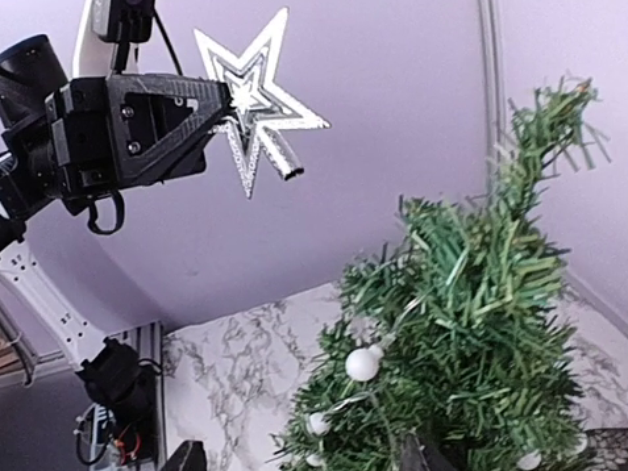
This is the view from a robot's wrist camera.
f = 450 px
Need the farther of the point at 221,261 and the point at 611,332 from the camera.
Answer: the point at 221,261
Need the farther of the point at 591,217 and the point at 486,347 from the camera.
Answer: the point at 591,217
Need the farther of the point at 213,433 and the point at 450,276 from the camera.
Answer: the point at 213,433
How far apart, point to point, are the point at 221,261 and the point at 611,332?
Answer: 0.681 m
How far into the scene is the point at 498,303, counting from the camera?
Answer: 0.151 m
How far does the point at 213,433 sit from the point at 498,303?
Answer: 0.563 m
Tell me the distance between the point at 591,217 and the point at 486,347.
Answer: 0.595 m
